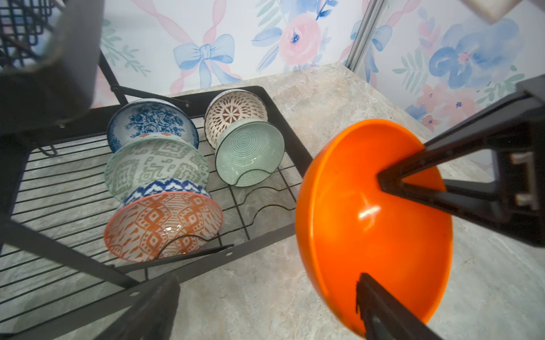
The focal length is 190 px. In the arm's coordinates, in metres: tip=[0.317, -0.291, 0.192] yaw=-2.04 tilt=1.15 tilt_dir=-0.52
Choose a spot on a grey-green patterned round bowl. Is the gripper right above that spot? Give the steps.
Grey-green patterned round bowl: pixel (250, 142)
Where the gripper would land: (252, 317)
Error right in the image ≈ -0.013 m
Error up in the image ≈ 0.218 m
Image right, in the arm's axes = (cos(yaw), sin(yaw)) = (cos(-2.04), sin(-2.04)) = (-0.452, -0.892)
Image up, in the arm's axes = (-sin(yaw), cos(yaw)) = (0.892, -0.452)
Move = error right × image right + error up × image up = -0.013 × (-0.452, -0.892) + 0.218 × (0.892, -0.452) = (0.200, -0.087) m
Goal = tip + move = (0.317, -0.291) + (0.200, -0.087) = (0.517, -0.378) m
Length of the move = √(0.200² + (-0.087)²) = 0.218 m
Lined up (within 0.02 m)? 0.218 ≥ 0.02, so no
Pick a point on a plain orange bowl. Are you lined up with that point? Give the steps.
Plain orange bowl: pixel (364, 230)
Where the gripper would land: (252, 317)
Error right in the image ≈ 0.081 m
Error up in the image ≈ 0.041 m
Image right, in the arm's axes = (cos(yaw), sin(yaw)) = (cos(-2.04), sin(-2.04)) = (-0.452, -0.892)
Image up, in the arm's axes = (-sin(yaw), cos(yaw)) = (0.892, -0.452)
Move = error right × image right + error up × image up = 0.081 × (-0.452, -0.892) + 0.041 × (0.892, -0.452) = (0.000, -0.091) m
Goal = tip + move = (0.317, -0.291) + (0.000, -0.091) = (0.317, -0.382) m
Length of the move = √(0.000² + (-0.091)²) = 0.091 m
Lined up (within 0.02 m)? 0.091 ≥ 0.02, so no
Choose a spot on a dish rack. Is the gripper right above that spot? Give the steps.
Dish rack: pixel (67, 284)
Where the gripper would land: (252, 317)
Error right in the image ≈ -0.227 m
Error up in the image ≈ 0.033 m
Image right, in the arm's axes = (cos(yaw), sin(yaw)) = (cos(-2.04), sin(-2.04)) = (-0.452, -0.892)
Image up, in the arm's axes = (-sin(yaw), cos(yaw)) = (0.892, -0.452)
Move = error right × image right + error up × image up = -0.227 × (-0.452, -0.892) + 0.033 × (0.892, -0.452) = (0.132, 0.188) m
Goal = tip + move = (0.317, -0.291) + (0.132, 0.188) = (0.449, -0.103) m
Length of the move = √(0.132² + 0.188²) = 0.230 m
Lined up (within 0.02 m)? 0.230 ≥ 0.02, so no
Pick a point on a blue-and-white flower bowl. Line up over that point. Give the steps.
Blue-and-white flower bowl: pixel (150, 115)
Where the gripper would land: (252, 317)
Error right in the image ≈ -0.171 m
Error up in the image ≈ 0.237 m
Image right, in the arm's axes = (cos(yaw), sin(yaw)) = (cos(-2.04), sin(-2.04)) = (-0.452, -0.892)
Image up, in the arm's axes = (-sin(yaw), cos(yaw)) = (0.892, -0.452)
Move = error right × image right + error up × image up = -0.171 × (-0.452, -0.892) + 0.237 × (0.892, -0.452) = (0.289, 0.045) m
Goal = tip + move = (0.317, -0.291) + (0.289, 0.045) = (0.606, -0.246) m
Length of the move = √(0.289² + 0.045²) = 0.292 m
Lined up before the move (within 0.02 m)? 0.292 ≥ 0.02, so no
